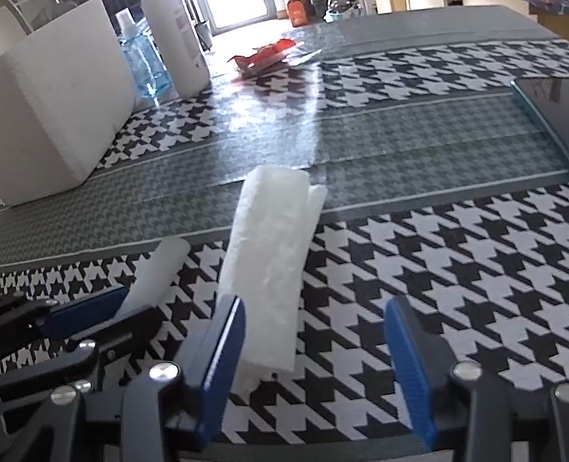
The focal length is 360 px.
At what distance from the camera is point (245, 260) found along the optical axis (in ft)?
0.516

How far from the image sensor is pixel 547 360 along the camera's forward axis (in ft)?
0.367

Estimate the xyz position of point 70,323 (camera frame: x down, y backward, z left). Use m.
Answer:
(0.049, -0.159, 0.114)

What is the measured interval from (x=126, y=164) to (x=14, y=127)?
131mm

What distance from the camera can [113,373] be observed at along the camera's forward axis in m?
0.162

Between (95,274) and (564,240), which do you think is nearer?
(564,240)

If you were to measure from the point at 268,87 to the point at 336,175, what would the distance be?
17.4cm

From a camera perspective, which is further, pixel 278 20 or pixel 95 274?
pixel 278 20

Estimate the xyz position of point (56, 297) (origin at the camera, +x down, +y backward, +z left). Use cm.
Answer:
(5.1, -22.1, 16.9)

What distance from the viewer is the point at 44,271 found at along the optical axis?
9.74 inches

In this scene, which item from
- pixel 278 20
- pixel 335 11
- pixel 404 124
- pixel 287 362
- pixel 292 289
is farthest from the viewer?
pixel 278 20

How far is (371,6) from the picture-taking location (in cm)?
207.3

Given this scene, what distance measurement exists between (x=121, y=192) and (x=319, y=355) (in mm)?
228

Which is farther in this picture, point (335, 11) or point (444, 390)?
point (335, 11)

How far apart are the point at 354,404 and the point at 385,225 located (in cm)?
9.6

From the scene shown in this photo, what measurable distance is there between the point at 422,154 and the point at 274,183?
0.103 metres

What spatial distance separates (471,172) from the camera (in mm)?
194

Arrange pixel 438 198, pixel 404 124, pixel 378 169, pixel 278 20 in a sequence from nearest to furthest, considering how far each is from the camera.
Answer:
pixel 438 198 < pixel 378 169 < pixel 404 124 < pixel 278 20

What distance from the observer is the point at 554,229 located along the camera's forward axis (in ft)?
0.490

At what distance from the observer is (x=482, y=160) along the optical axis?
0.198m

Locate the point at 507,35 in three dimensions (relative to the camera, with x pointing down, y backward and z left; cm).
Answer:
(-23.6, -32.0, -26.7)

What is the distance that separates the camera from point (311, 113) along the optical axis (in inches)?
11.27

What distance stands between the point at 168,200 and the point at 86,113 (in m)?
0.174
